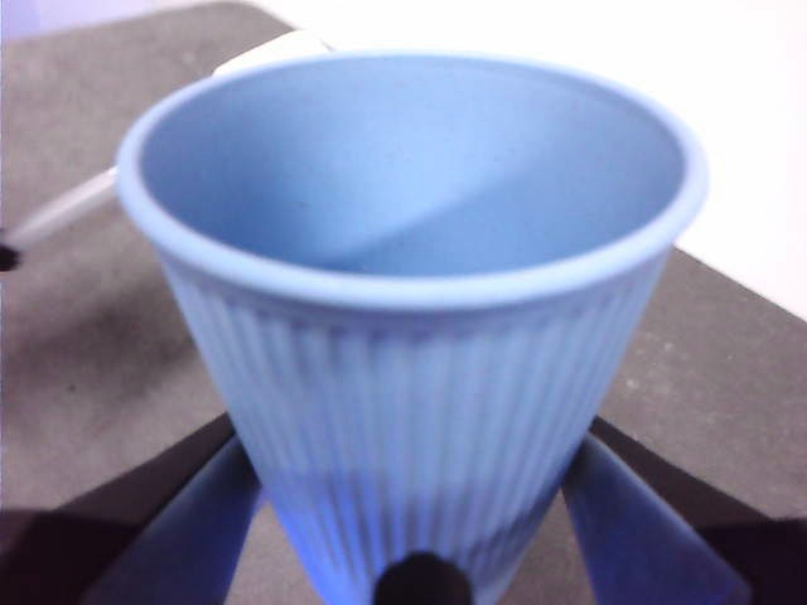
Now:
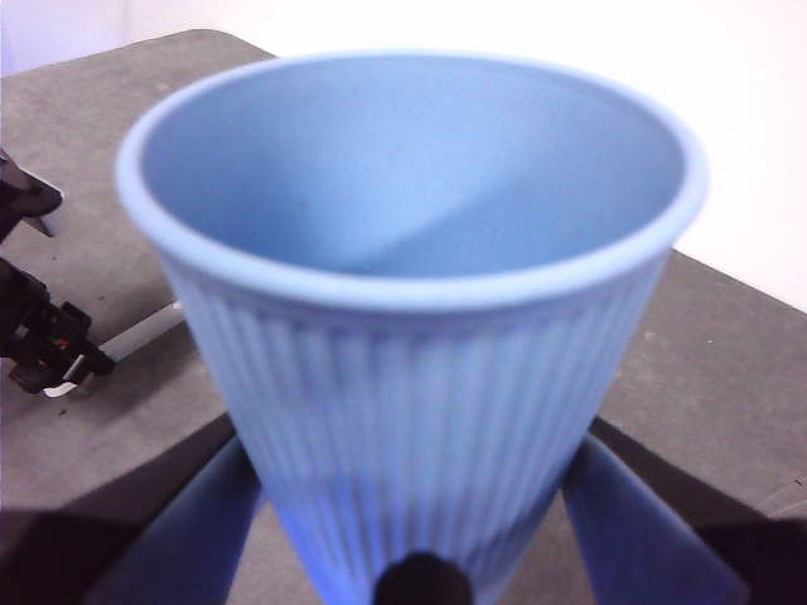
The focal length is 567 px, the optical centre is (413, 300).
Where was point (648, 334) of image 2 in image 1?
[668, 346]
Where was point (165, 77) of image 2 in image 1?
[193, 47]
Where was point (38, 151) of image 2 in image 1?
[58, 117]
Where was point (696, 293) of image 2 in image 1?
[719, 306]
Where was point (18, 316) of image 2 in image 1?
moved
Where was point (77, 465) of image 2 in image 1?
[84, 444]
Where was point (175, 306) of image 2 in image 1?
hidden
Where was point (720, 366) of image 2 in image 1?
[740, 383]
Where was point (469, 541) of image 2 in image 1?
moved
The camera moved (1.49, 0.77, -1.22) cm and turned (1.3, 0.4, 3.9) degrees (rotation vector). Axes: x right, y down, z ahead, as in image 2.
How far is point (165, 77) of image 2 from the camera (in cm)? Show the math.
In image 1: (193, 47)
Lens distortion: small
Without the rotation = (193, 47) rotated by (-1.3, -0.4, -3.9) degrees = (174, 77)
Disparity in x = 174 - 165 = 9 px, too small to triangulate
Depth by eye ~ 80.9 cm
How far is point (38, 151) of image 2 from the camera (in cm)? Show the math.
In image 1: (58, 117)
Lens distortion: small
Without the rotation = (58, 117) rotated by (-1.3, -0.4, -3.9) degrees = (44, 155)
Disparity in x = 44 - 38 = 6 px, too small to triangulate
Depth by eye ~ 63.9 cm
